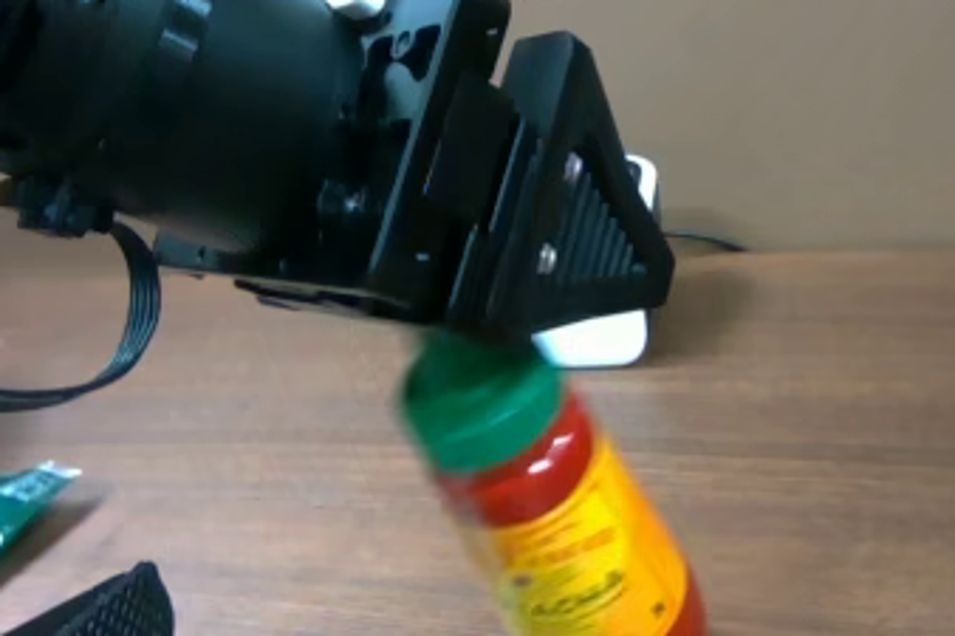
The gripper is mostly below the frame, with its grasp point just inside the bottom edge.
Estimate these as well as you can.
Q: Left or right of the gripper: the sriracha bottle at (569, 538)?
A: left
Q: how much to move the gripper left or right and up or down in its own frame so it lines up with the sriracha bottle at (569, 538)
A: 1.2 cm to the left / 9.0 cm down
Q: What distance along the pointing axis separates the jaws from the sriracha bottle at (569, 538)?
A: about 11.9 cm
